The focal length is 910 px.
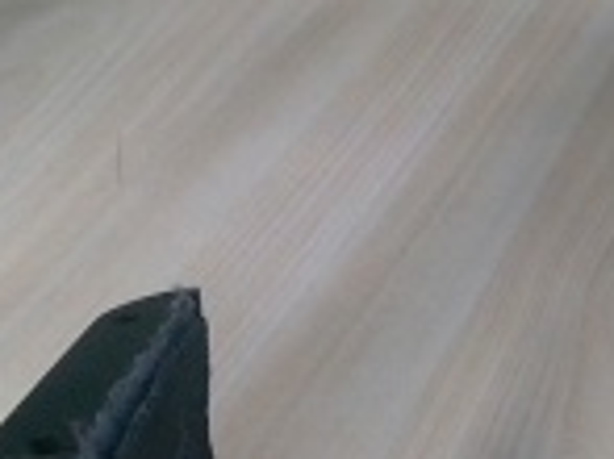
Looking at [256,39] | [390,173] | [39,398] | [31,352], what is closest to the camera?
[39,398]

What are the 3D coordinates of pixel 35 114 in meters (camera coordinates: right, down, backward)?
(-0.065, -0.027, -0.230)

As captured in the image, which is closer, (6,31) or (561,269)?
(561,269)

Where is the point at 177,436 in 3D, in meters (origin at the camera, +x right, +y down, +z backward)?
(-0.012, 0.020, -0.089)

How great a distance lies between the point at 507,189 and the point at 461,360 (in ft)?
0.167

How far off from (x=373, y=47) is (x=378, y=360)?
99 millimetres

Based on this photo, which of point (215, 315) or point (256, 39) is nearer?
point (215, 315)

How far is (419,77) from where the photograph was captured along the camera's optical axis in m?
0.241

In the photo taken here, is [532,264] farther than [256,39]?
No

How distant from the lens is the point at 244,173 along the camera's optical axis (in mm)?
218

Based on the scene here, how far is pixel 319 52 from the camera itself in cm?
24.7

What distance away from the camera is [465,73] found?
24.2 centimetres

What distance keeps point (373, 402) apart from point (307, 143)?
0.073m

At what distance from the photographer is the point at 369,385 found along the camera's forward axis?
0.181 m

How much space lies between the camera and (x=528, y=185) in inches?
8.53

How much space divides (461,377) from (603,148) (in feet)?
0.261

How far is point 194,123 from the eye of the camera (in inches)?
8.99

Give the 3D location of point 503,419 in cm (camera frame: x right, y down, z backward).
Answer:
(3.9, 3.8, -17.5)

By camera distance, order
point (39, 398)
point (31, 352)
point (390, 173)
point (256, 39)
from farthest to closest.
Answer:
point (256, 39)
point (390, 173)
point (31, 352)
point (39, 398)

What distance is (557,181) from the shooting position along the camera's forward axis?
0.713ft

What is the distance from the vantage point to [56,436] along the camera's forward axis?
2.84 inches

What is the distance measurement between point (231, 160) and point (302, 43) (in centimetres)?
4.7

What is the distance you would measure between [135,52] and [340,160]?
6.5 centimetres
